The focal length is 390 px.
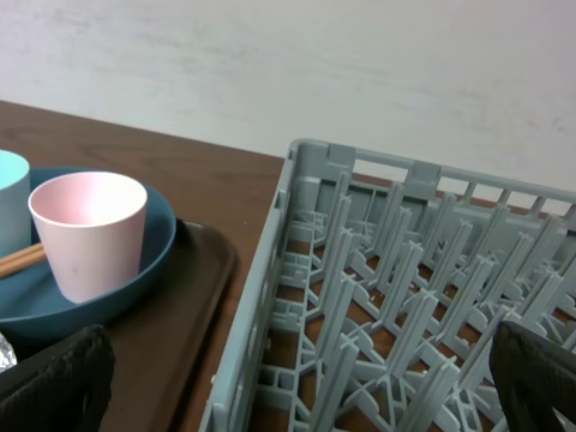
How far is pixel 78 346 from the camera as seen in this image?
0.271ft

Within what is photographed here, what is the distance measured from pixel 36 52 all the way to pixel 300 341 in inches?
22.94

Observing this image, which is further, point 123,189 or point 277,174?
point 277,174

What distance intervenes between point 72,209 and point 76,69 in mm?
384

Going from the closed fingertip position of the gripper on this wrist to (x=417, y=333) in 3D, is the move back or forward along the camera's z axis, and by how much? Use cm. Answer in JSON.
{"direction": "forward", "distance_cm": 15.7}

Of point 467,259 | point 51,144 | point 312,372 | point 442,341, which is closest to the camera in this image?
point 312,372

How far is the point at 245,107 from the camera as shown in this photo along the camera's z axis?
579mm

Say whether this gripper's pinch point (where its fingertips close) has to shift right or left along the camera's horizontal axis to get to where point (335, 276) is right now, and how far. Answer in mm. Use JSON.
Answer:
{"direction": "right", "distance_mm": 35}

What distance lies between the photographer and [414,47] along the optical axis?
1.678 ft

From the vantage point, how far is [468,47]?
50.4 cm

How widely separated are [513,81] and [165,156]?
0.49m

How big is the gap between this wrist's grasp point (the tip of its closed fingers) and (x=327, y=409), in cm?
15.0

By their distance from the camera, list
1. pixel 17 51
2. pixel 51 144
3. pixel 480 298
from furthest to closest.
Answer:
pixel 17 51
pixel 51 144
pixel 480 298

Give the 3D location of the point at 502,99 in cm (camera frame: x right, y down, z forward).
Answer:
(29.7, -16.2, 53.0)

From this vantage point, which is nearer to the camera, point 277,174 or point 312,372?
point 312,372

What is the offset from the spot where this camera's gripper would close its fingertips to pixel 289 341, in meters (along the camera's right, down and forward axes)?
(0.001, 0.061, 0.200)

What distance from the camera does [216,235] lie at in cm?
40.1

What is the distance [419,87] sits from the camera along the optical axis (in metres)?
0.54

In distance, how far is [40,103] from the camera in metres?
0.61

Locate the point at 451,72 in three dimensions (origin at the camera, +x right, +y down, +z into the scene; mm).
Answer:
(222, -194, 521)

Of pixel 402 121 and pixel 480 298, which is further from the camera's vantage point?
pixel 402 121

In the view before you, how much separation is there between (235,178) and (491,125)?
370 mm

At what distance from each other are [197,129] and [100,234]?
38.3 cm

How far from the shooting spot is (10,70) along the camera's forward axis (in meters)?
0.59

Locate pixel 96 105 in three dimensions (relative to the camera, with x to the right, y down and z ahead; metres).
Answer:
(-0.296, -0.172, 0.603)

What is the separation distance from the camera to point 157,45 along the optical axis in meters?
0.55

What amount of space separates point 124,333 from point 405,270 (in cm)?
21.8
